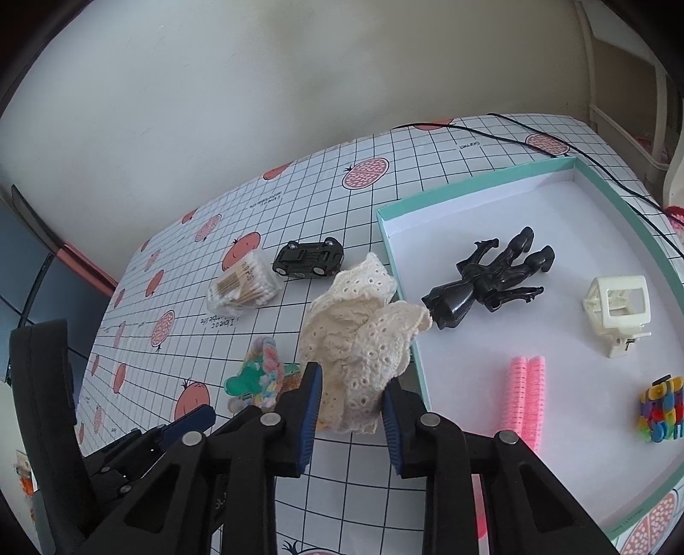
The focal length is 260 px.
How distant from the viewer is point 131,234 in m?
0.764

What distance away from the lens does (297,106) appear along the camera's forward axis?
1.297 ft

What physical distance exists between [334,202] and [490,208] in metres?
0.182

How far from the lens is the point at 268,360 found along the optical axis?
0.614 ft

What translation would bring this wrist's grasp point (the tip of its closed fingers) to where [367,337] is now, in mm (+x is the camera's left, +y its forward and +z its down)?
(-7, -23, -22)

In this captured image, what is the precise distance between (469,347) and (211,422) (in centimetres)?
19.9

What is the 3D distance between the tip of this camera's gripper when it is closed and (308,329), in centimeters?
3.8

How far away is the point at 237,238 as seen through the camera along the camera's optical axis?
0.366 metres

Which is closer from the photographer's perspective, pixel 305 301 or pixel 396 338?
pixel 396 338

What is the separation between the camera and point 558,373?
0.124 m

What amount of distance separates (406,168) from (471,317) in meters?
0.213

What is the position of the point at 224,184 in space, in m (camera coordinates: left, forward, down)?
(0.312, 0.568, -0.299)

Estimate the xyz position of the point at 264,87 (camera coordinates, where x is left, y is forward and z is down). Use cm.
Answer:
(15.7, 35.7, -40.7)

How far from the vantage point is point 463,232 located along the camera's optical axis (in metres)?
0.206

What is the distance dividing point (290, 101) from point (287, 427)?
0.531m

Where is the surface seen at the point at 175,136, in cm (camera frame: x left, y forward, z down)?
(41.5, 43.9, -40.0)

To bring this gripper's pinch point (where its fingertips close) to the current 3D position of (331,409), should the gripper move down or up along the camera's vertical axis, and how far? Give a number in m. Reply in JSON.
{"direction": "down", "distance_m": 0.023}

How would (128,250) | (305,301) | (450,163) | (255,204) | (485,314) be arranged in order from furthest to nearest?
1. (128,250)
2. (255,204)
3. (450,163)
4. (305,301)
5. (485,314)

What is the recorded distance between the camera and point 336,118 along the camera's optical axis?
414 millimetres

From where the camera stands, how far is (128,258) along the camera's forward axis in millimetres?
922

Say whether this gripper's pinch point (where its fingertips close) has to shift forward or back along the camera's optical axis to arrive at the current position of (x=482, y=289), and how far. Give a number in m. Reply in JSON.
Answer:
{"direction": "forward", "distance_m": 0.020}

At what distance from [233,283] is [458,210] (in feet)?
0.766

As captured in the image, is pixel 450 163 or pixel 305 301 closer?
pixel 305 301

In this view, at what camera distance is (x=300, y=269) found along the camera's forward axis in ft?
0.766

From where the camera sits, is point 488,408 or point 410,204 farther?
point 410,204

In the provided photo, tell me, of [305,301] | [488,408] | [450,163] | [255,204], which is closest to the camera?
[488,408]

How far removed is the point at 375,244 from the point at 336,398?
154 millimetres
